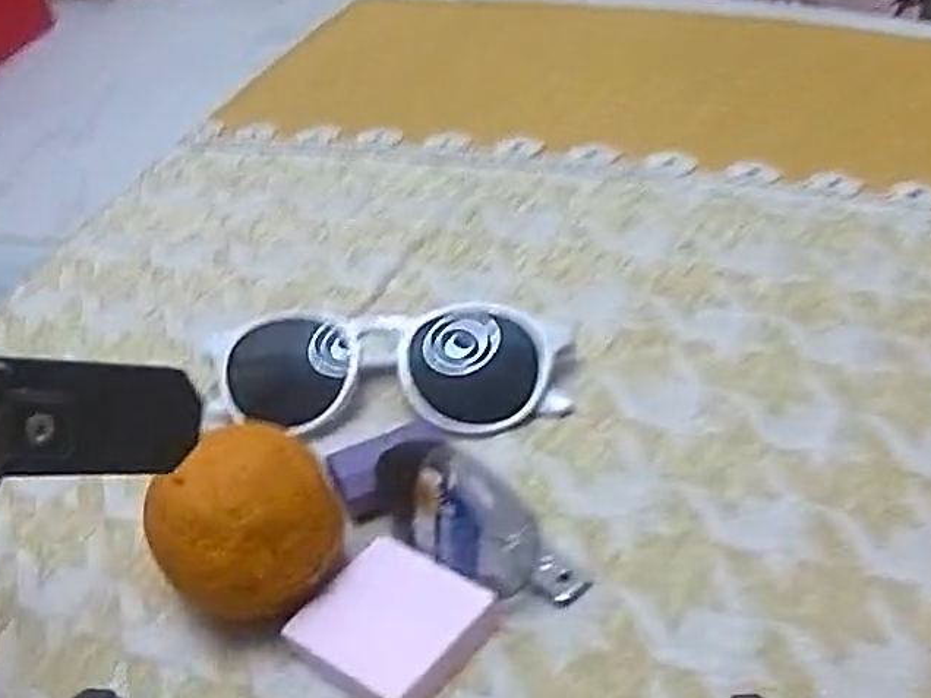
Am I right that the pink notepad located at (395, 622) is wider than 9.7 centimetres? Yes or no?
No.
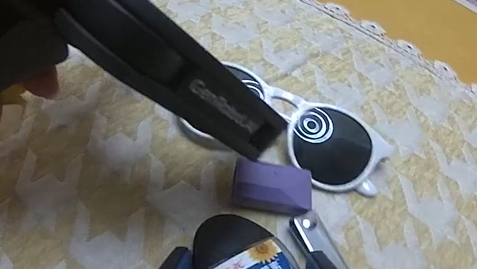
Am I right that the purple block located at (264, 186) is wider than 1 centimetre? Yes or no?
Yes.
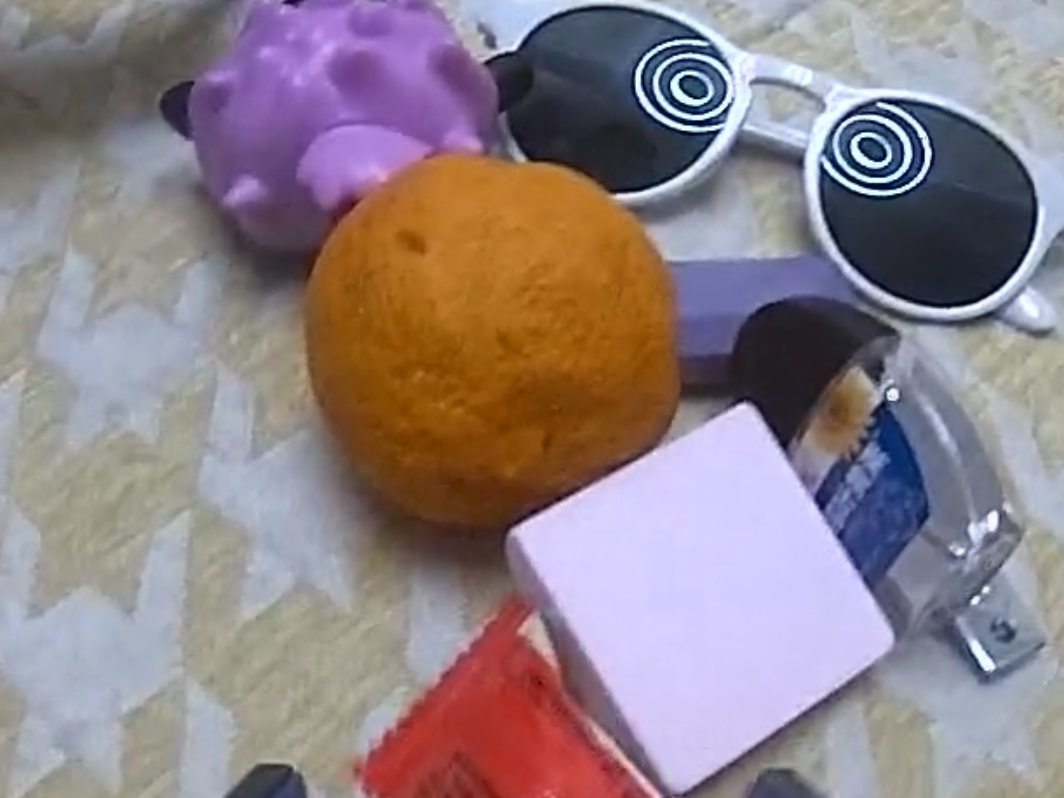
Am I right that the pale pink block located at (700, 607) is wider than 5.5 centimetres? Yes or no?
No.
